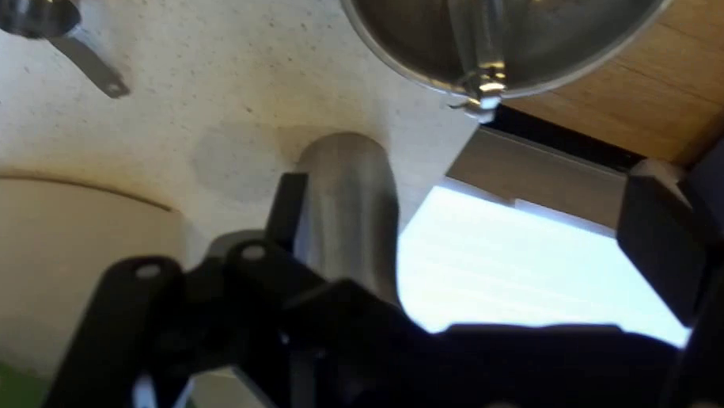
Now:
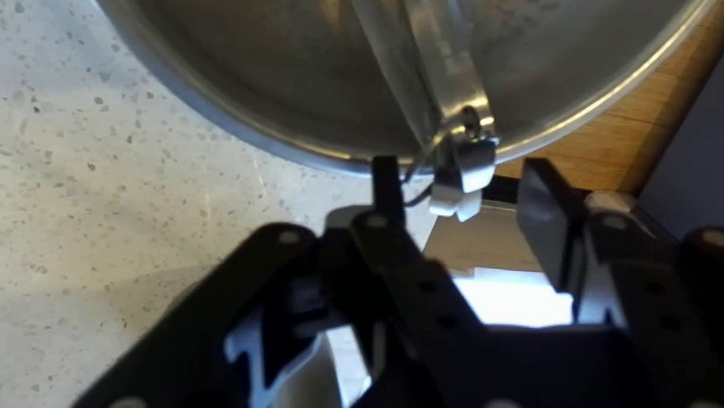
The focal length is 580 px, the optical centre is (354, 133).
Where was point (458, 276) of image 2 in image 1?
[500, 203]
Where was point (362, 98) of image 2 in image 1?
[442, 51]
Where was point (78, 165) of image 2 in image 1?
[282, 57]
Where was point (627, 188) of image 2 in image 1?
[681, 161]
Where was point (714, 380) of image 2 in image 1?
on the gripper
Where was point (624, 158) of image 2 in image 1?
[685, 133]
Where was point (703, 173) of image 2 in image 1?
out of view
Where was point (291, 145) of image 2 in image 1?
[403, 68]
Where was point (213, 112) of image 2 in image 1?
[371, 46]
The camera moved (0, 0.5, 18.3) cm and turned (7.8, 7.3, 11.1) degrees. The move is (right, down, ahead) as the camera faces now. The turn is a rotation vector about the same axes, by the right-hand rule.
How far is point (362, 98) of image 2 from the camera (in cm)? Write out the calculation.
Same point in image 1: (442, 51)
Lens distortion: small
Corrected for the turn = (442, 51) rotated by (-7.8, -7.3, -11.1) degrees = (358, 123)
Disparity in y = 123 - 98 = 25 px
Pixels from centre = 123 - 133 = -10 px
Depth = (focal length · move down - pixels from centre · move ahead) / disparity = (580 · 0.5 - (-10) · 18.3) / 25 = (290 - (-183)) / 25 = 473 / 25 = 18.9 cm
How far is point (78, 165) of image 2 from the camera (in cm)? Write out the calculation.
Same point in image 1: (282, 57)
Lens distortion: small
Corrected for the turn = (282, 57) rotated by (-7.8, -7.3, -11.1) degrees = (200, 158)
Disparity in x = 200 - 78 = 122 px
Pixels from centre = 200 - 354 = -154 px
Depth = (focal length · move right - pixels from centre · move ahead) / disparity = (580 · 0 - (-154) · 18.3) / 122 = (0 - (-2818.2)) / 122 = 2818.2 / 122 = 23.1 cm
